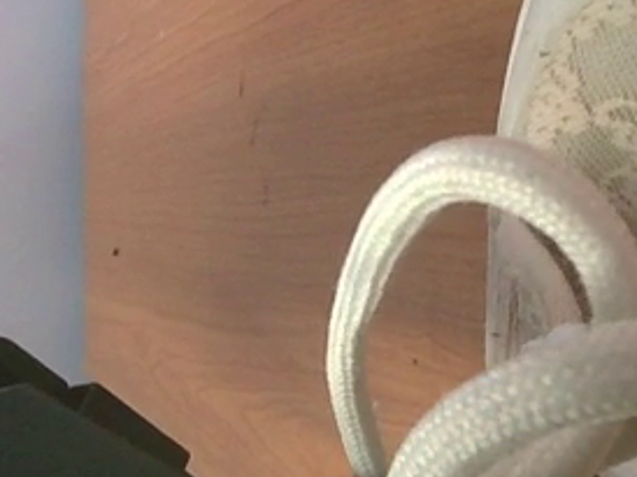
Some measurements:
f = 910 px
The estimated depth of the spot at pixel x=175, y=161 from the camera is 49 cm.
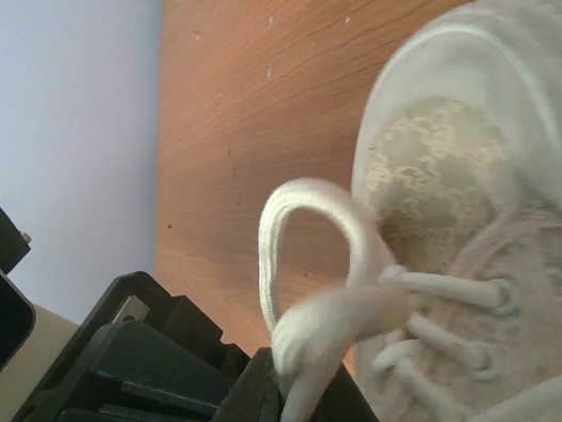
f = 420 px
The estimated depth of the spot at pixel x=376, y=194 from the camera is 14 cm.
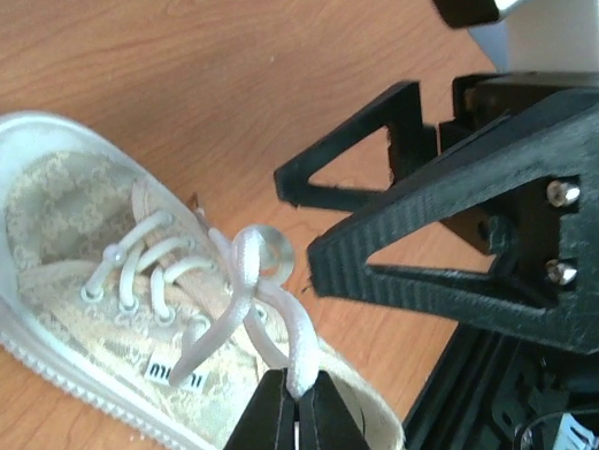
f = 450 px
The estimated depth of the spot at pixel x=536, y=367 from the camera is 36 cm.
